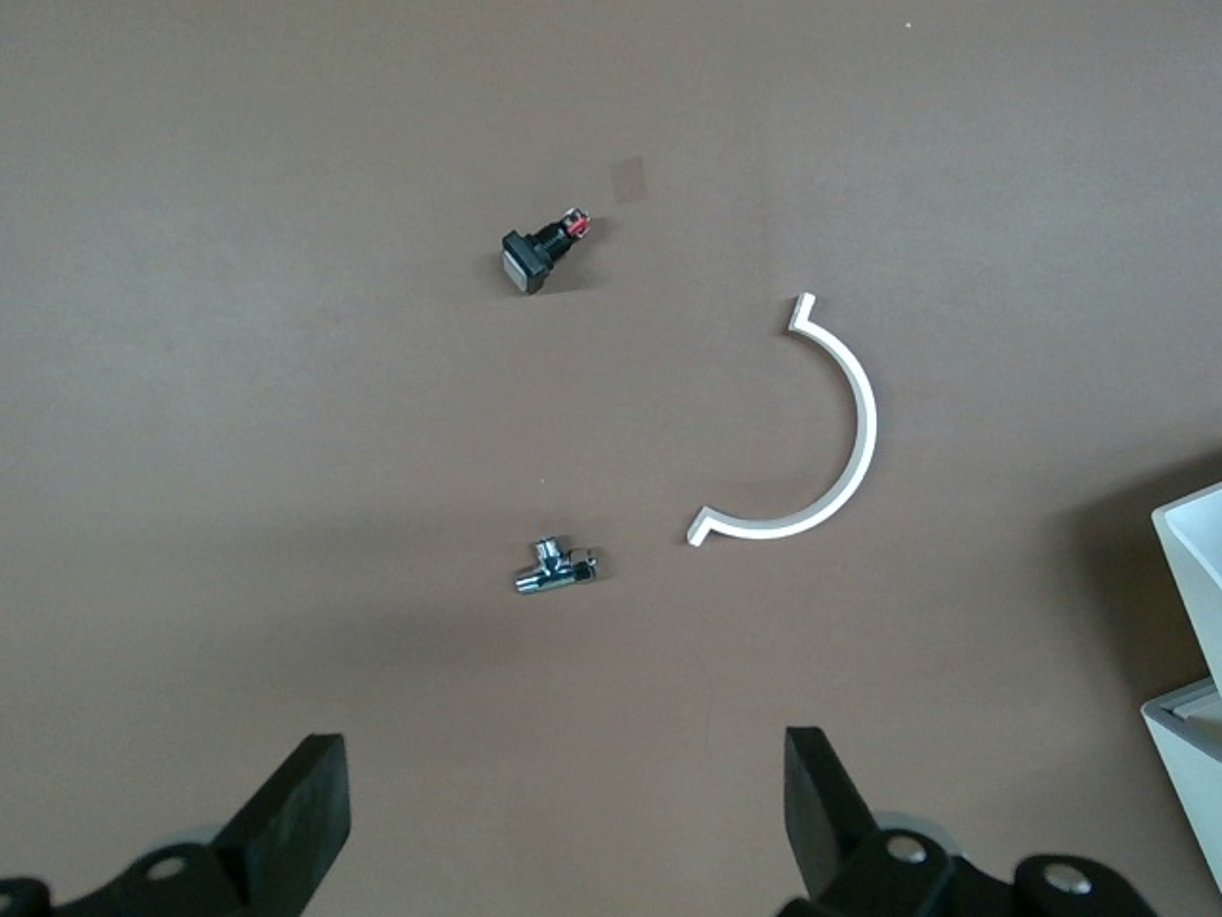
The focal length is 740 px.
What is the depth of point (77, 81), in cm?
52.4
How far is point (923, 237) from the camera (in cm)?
51.6
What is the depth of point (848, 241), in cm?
51.8
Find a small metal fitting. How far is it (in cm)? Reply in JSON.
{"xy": [562, 568], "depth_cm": 54.2}
